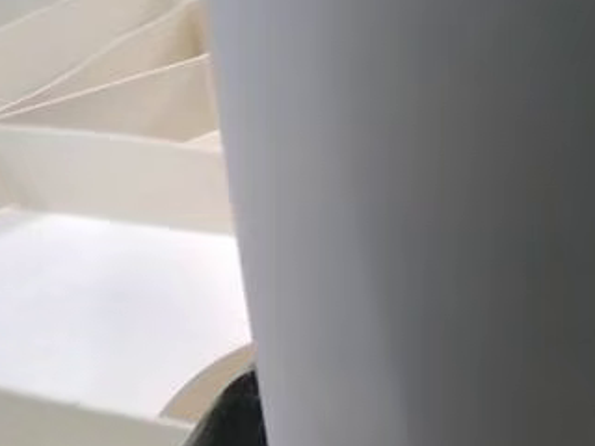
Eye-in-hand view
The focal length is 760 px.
nearer item, the surface at (x=116, y=242) vs the surface at (x=79, y=123) - the surface at (x=116, y=242)
nearer item, the surface at (x=158, y=220) vs the surface at (x=543, y=329) - the surface at (x=543, y=329)
nearer item, the surface at (x=199, y=231) vs the surface at (x=447, y=283) - the surface at (x=447, y=283)
the surface at (x=439, y=229) range from camera - 4.5 centimeters
